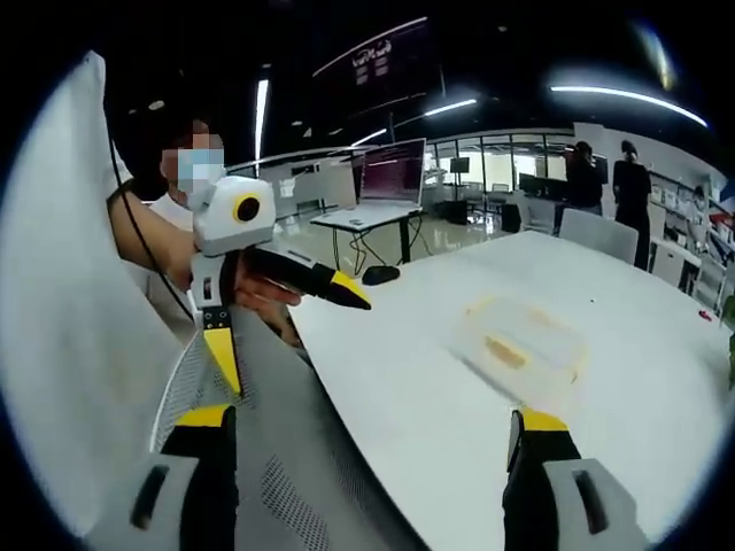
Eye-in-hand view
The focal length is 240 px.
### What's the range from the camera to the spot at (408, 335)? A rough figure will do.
41 cm

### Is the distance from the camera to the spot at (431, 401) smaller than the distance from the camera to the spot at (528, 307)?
yes

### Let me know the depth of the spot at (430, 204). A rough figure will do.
507 cm

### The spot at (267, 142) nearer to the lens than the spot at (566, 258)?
no

